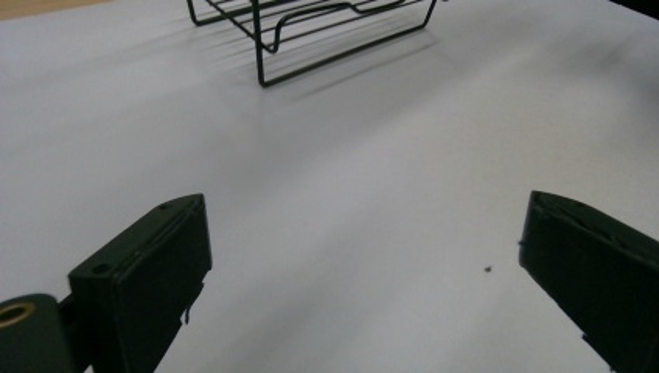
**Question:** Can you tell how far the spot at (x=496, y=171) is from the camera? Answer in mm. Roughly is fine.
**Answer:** 227

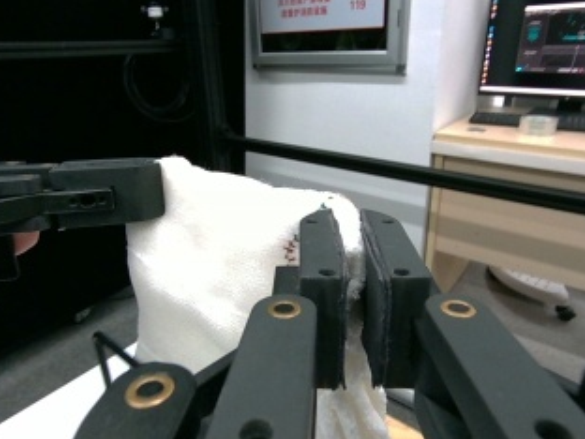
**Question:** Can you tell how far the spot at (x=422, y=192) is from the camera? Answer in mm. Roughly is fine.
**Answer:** 1354

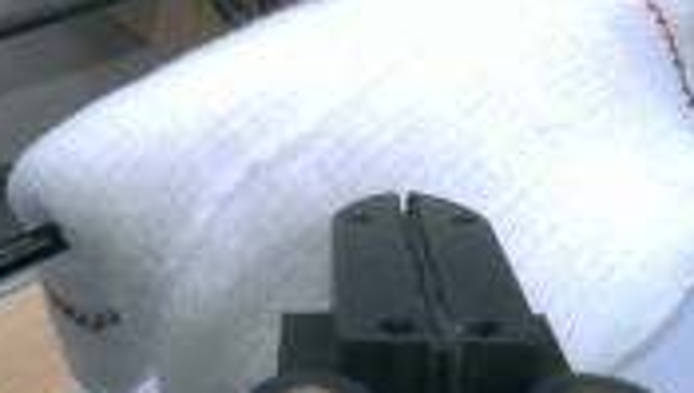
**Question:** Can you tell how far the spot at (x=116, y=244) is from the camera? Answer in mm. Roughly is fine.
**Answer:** 98

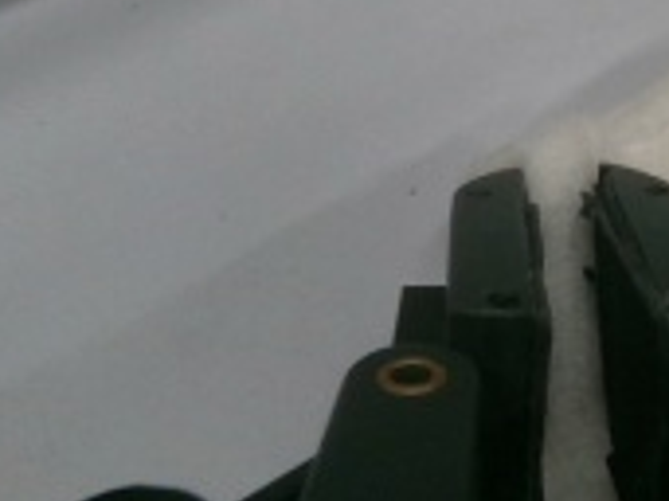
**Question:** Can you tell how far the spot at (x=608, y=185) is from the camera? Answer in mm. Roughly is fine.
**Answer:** 92

